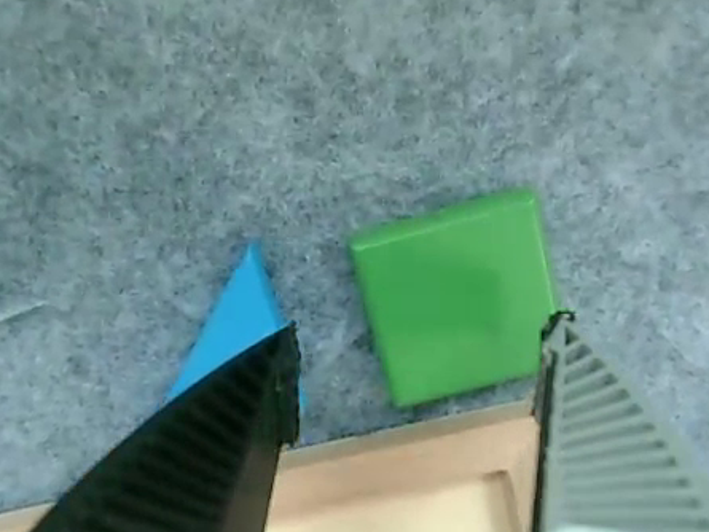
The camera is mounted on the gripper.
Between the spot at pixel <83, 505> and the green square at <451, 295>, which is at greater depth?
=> the green square at <451, 295>
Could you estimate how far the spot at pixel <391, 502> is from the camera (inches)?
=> 6.0 in
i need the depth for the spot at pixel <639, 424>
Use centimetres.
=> 9.7 cm
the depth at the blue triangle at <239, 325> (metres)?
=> 0.137 m
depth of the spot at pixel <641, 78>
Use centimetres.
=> 13.7 cm
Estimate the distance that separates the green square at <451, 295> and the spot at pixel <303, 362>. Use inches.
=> 1.3 in
